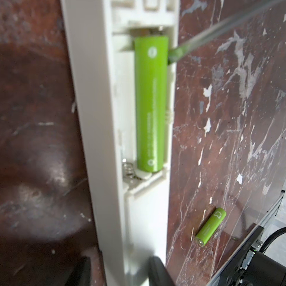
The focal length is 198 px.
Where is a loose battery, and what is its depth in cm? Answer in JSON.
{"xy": [211, 225], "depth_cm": 19.4}
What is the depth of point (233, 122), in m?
0.17
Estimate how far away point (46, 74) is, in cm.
6.2
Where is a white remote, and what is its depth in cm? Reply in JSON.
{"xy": [101, 133], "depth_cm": 6.8}
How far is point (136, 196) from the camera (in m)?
0.08
